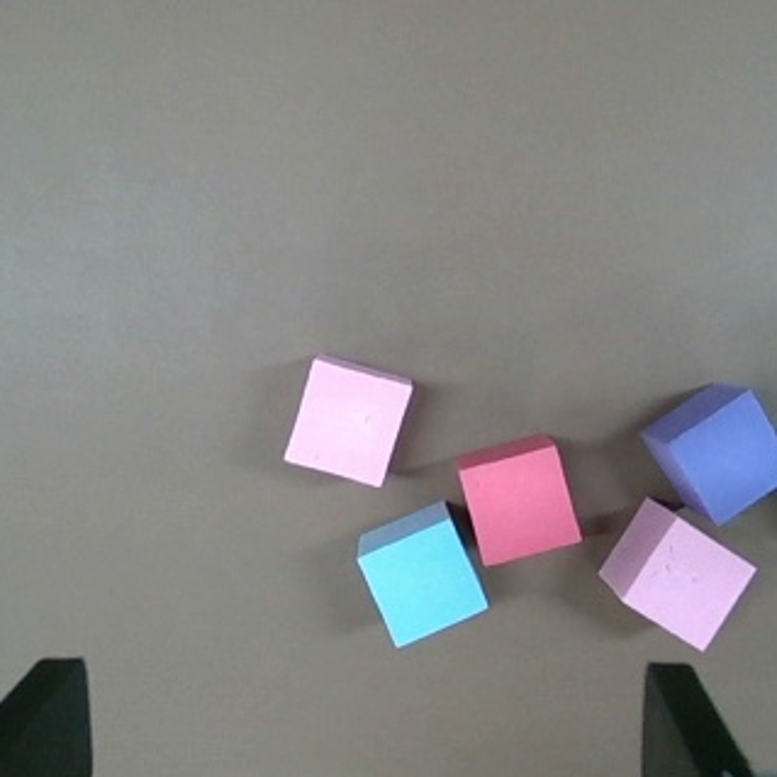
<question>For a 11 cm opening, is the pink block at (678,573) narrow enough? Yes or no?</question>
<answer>Yes.</answer>
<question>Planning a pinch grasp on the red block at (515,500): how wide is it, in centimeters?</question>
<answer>The red block at (515,500): about 6.0 cm.</answer>
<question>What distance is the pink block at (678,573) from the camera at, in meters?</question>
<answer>The pink block at (678,573) sits about 0.561 m away.</answer>
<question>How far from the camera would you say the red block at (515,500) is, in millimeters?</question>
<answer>The depth is 558 mm.</answer>
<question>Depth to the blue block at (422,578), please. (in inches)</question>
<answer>Depth: 21.9 in.</answer>
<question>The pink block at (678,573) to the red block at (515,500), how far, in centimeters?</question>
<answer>I'd say 10.7 cm.</answer>
